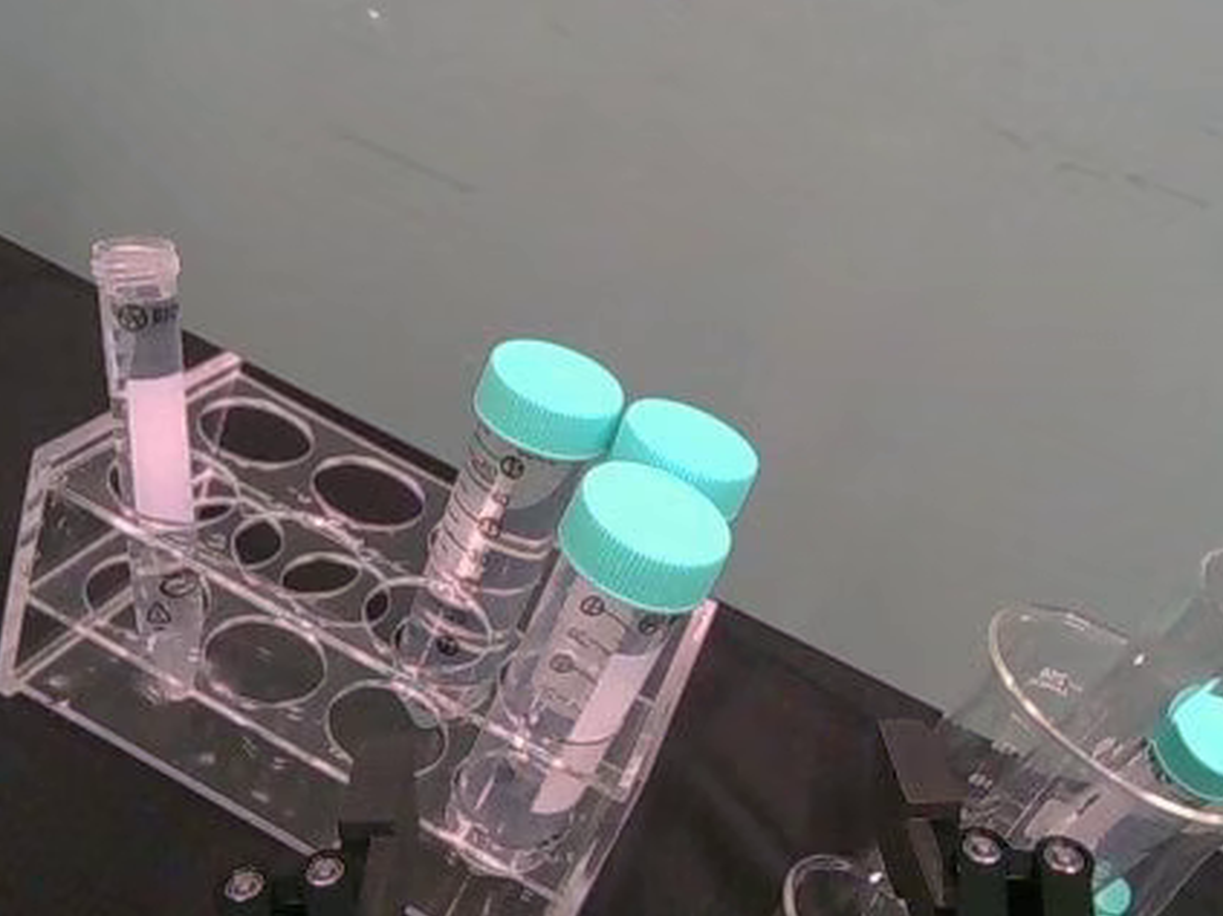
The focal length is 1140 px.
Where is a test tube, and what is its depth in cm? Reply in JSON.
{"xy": [646, 541], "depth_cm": 21.6}
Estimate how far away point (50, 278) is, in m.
0.460
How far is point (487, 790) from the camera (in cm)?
24.7
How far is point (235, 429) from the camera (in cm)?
42.5
